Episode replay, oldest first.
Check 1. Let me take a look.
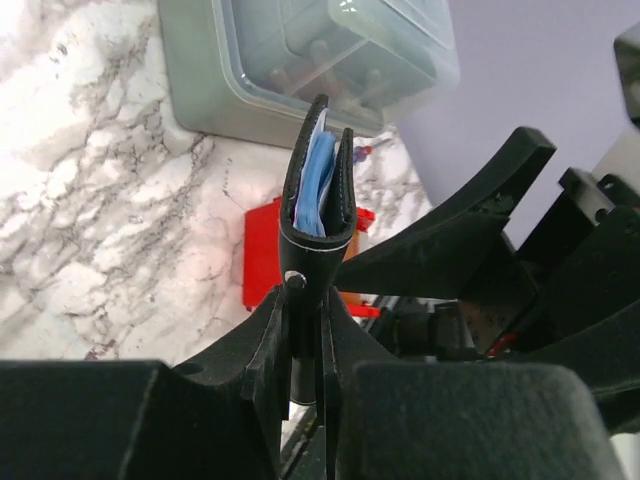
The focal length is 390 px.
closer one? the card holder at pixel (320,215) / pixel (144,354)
the card holder at pixel (320,215)

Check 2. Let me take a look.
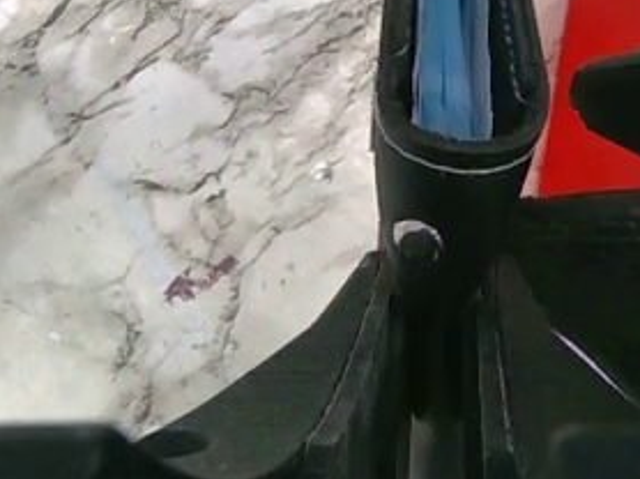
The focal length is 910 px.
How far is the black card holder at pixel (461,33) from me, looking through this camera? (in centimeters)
11.8 centimeters

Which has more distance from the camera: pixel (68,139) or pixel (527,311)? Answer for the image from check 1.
pixel (68,139)

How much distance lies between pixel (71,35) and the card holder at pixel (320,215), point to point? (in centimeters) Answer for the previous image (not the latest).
32.9 centimeters

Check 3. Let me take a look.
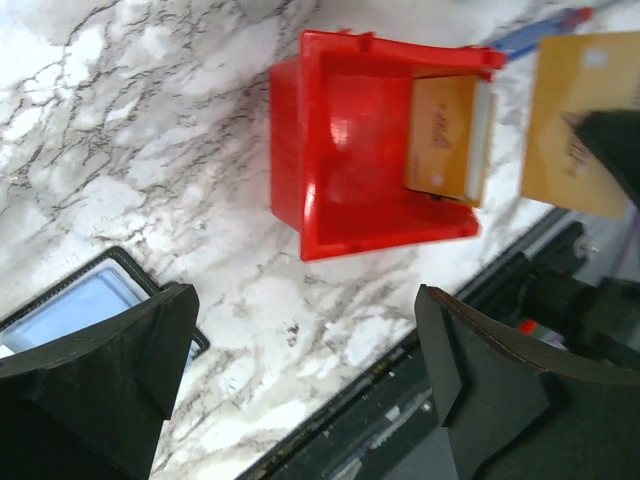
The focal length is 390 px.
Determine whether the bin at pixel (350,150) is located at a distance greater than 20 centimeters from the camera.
yes

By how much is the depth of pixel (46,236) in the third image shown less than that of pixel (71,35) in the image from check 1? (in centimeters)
8.7 centimeters

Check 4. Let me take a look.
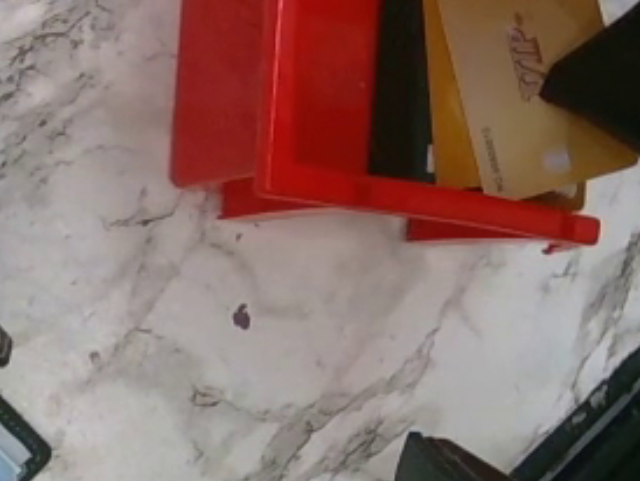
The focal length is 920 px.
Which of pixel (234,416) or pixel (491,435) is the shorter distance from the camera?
pixel (234,416)

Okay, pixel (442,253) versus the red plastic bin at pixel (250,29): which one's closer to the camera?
the red plastic bin at pixel (250,29)

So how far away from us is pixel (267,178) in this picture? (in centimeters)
25.8 centimeters

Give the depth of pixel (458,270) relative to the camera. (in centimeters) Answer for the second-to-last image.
40.5 centimeters

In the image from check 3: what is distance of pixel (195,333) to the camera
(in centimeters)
28.9 centimeters

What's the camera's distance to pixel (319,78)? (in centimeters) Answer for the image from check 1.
31.3 centimeters

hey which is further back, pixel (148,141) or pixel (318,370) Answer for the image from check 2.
pixel (148,141)

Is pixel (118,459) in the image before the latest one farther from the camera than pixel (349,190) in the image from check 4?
no

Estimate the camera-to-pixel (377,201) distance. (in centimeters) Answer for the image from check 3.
32.6 centimeters

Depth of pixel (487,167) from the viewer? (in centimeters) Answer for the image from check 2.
10.1 centimeters

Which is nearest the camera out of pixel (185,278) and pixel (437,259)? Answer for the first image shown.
pixel (437,259)

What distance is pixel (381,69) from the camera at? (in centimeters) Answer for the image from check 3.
25.7 centimeters

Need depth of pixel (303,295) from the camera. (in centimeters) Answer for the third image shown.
32.6 centimeters

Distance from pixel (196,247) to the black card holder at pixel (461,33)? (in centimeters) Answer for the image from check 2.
19.9 centimeters

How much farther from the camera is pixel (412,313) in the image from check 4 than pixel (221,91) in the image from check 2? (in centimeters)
9.0 centimeters

